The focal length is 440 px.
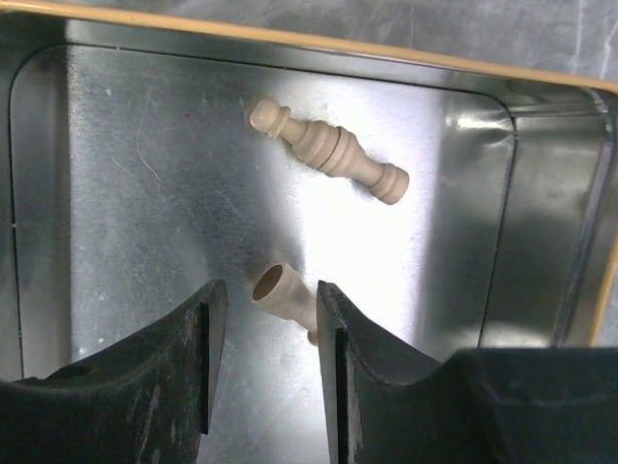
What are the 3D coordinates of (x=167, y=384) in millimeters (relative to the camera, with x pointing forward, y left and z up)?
(80, 26, -28)

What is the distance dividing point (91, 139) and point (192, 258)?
0.169 feet

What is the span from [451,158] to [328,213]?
0.05 meters

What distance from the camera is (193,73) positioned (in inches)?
5.58

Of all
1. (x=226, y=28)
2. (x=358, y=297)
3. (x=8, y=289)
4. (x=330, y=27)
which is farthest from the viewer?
(x=358, y=297)

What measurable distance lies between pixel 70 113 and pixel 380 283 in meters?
0.13

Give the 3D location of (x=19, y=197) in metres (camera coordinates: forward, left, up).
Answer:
(0.135, 0.092, 0.011)

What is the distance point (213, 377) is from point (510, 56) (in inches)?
6.36

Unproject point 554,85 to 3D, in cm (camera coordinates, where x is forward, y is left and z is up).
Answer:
(12.6, -6.9, 4.1)

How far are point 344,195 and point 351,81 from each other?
0.04 meters

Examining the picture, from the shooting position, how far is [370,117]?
16.1cm

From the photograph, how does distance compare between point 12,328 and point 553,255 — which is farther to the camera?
point 553,255

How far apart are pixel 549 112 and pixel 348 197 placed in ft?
0.25

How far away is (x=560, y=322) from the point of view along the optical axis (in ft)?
0.50

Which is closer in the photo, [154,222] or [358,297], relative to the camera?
[154,222]

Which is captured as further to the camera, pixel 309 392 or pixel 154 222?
pixel 309 392

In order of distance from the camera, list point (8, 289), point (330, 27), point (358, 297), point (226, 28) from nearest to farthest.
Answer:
point (226, 28), point (8, 289), point (330, 27), point (358, 297)

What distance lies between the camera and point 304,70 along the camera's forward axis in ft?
0.50

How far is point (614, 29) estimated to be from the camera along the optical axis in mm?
185

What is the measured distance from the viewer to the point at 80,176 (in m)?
0.14

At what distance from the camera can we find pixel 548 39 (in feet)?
0.58

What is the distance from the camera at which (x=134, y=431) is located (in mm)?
63

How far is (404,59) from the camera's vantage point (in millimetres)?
106
